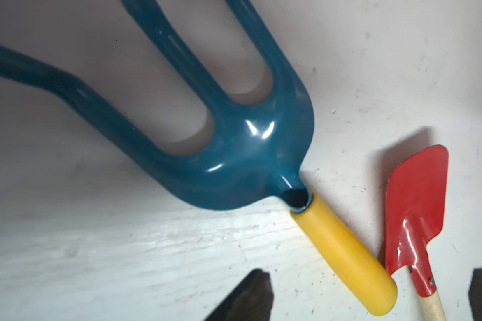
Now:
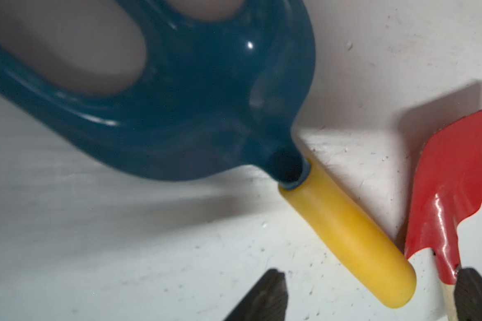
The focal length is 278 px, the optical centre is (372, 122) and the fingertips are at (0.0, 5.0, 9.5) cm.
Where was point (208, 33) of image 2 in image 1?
[250, 112]
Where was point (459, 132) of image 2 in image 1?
[415, 165]
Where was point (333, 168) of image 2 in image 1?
[327, 199]
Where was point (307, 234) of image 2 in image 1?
[309, 255]
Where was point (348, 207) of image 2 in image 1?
[340, 226]
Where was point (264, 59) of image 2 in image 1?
[283, 126]
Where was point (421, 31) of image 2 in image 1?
[380, 97]
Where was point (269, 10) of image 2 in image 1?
[286, 95]
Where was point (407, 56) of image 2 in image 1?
[372, 114]
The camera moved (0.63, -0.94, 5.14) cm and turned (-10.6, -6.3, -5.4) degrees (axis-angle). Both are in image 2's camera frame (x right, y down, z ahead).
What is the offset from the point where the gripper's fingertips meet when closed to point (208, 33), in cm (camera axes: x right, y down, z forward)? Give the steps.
Same point in image 1: (250, 112)
Lens distortion: small
With the camera's turn undone = (250, 112) rotated by (10.6, 6.3, 5.4) degrees = (286, 51)
Disparity in x = 286 - 208 = 78 px
Pixels from centre = 286 - 372 = -86 px
Depth = (focal length * move right - pixels from centre * move ahead) / disparity = (278 * 0.63 - (-86) * 5.14) / 78 = (175.14 - (-442.04)) / 78 = 617.18 / 78 = 7.9 cm
Right of the camera = (x - centre x) * depth / focal length = (208 - 372) * 7.9 / 278 = -4.7 cm
Down from the camera = (y - centre y) * depth / focal length = (33 - 122) * 7.9 / 278 = -2.5 cm
From the fingertips = (right, down, depth) - fingertips = (-4.7, -2.5, 7.9) - (0.0, 5.0, 9.5) = (-4.7, -7.5, -1.6) cm
Between the fingers? no
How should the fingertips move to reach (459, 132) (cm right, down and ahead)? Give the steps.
Same point in image 1: (415, 165)
Lens distortion: small
With the camera's turn undone = (415, 165) rotated by (10.6, 6.3, 5.4) degrees = (444, 119)
Disparity in x = 444 - 459 = -15 px
Pixels from centre = 444 - 372 = 72 px
Depth = (focal length * move right - pixels from centre * move ahead) / disparity = (278 * 0.63 - 72 * 5.14) / (-15) = (175.14 - 370.08) / (-15) = -194.94 / (-15) = 13.0 cm
Right of the camera = (x - centre x) * depth / focal length = (459 - 372) * 13.0 / 278 = 4.1 cm
Down from the camera = (y - centre y) * depth / focal length = (132 - 122) * 13.0 / 278 = 0.5 cm
From the fingertips = (right, down, depth) - fingertips = (4.1, 0.5, 13.0) - (0.0, 5.0, 9.5) = (4.1, -4.5, 3.5) cm
Between the fingers? no
